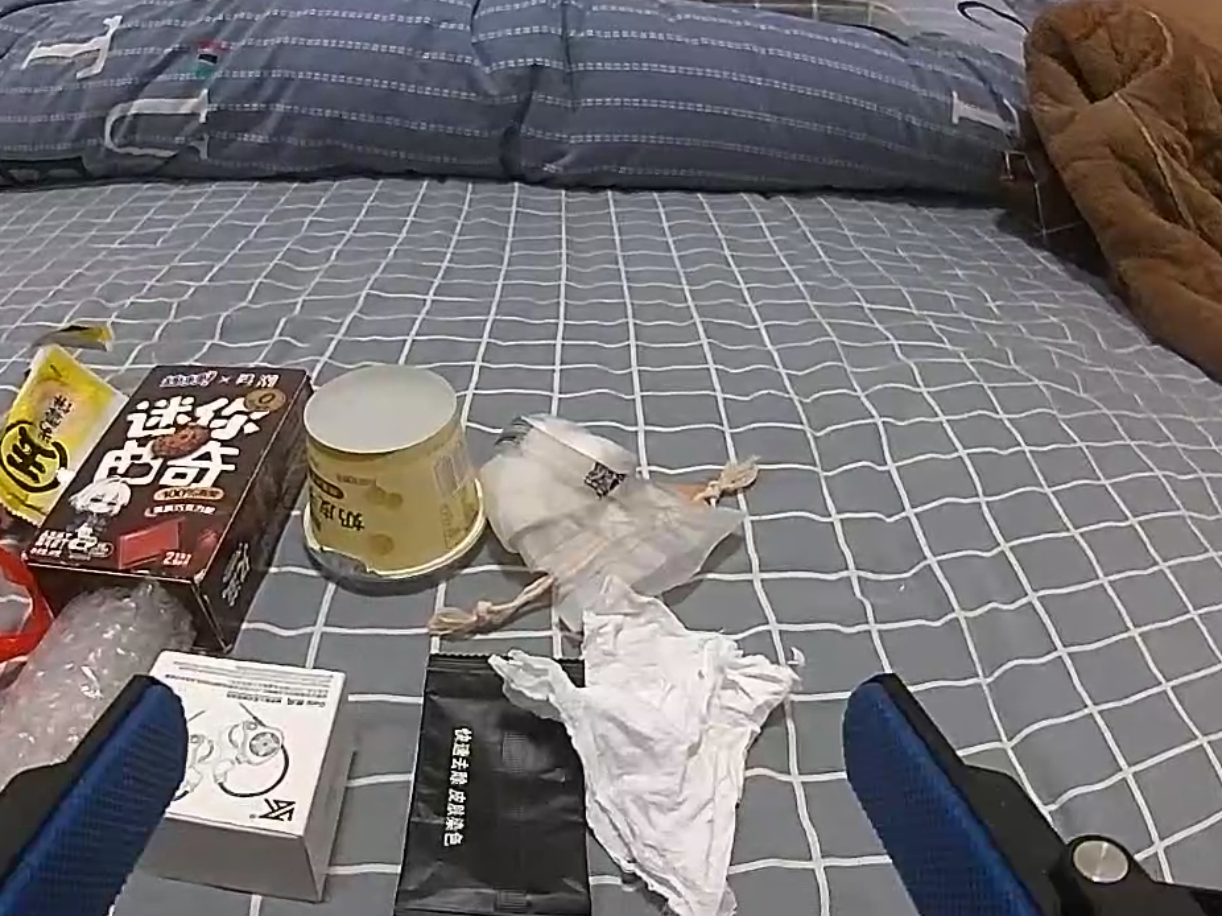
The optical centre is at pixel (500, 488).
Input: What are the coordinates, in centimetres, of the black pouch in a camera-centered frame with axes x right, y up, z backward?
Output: (-0.8, -11.6, -24.8)
